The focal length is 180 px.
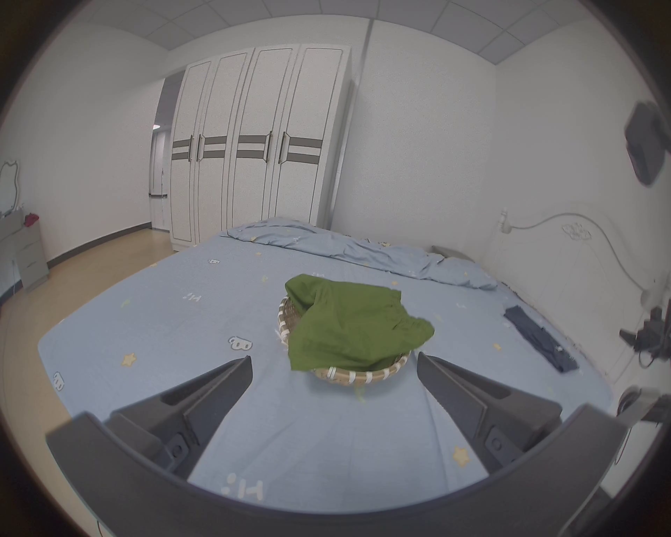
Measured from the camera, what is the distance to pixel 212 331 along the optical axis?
0.34 meters

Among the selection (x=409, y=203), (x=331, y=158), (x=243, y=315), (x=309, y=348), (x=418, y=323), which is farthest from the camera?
(x=409, y=203)

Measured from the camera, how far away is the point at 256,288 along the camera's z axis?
0.53 meters

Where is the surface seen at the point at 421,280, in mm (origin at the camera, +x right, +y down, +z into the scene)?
(424, 57, 846)

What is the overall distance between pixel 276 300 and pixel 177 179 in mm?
1825

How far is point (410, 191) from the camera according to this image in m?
1.68

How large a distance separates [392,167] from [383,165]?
9.3cm

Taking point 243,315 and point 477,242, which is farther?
point 477,242

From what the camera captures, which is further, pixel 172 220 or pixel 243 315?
pixel 172 220

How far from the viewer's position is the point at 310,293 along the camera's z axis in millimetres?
345

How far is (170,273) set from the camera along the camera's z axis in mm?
483

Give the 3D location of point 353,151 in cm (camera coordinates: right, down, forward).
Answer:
(17.2, -114.2, 157.9)

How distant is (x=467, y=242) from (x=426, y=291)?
1.57 metres

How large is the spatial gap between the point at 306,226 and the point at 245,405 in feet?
3.42

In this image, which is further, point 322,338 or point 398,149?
point 398,149

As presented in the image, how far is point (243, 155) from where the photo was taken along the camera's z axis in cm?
119.6

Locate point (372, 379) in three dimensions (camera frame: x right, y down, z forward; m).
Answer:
(0.054, 0.163, 0.241)

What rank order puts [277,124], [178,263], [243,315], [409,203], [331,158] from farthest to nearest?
[409,203], [331,158], [277,124], [178,263], [243,315]

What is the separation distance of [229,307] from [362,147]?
5.877 feet

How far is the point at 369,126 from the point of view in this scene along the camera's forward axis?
57.61 inches

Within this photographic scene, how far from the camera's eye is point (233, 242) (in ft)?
2.82

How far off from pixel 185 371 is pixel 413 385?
0.43 meters

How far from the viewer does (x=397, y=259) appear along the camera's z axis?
909 mm
